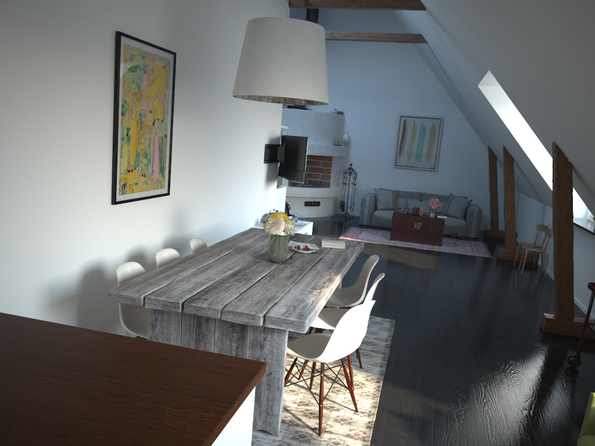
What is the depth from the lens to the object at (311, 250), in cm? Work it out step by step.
Edge pixels: (301, 250), (321, 250)
Real size parallel to the image plane ≈ 16.4 cm
Size in pixels = 321 - 301 = 20 px
Focal length ≈ 520 px
Distance = focal length × real size / size in pixels = 520 × 16.4 / 20 = 426.4 cm
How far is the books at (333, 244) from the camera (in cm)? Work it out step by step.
Edge pixels: (321, 243), (345, 244)
Real size parallel to the image plane ≈ 21.2 cm
Size in pixels = √((345 - 321)² + (244 - 243)²) = 24 px
Distance = focal length × real size / size in pixels = 520 × 21.2 / 24 = 459.3 cm
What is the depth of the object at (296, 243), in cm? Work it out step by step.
Edge pixels: (288, 242), (306, 244)
Real size parallel to the image plane ≈ 15.3 cm
Size in pixels = √((306 - 288)² + (244 - 242)²) = 18 px
Distance = focal length × real size / size in pixels = 520 × 15.3 / 18 = 442.0 cm
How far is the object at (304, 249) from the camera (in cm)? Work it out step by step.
Edge pixels: (293, 249), (318, 247)
Real size parallel to the image plane ≈ 20.1 cm
Size in pixels = √((318 - 293)² + (249 - 247)²) = 25 px
Distance = focal length × real size / size in pixels = 520 × 20.1 / 25 = 418.1 cm
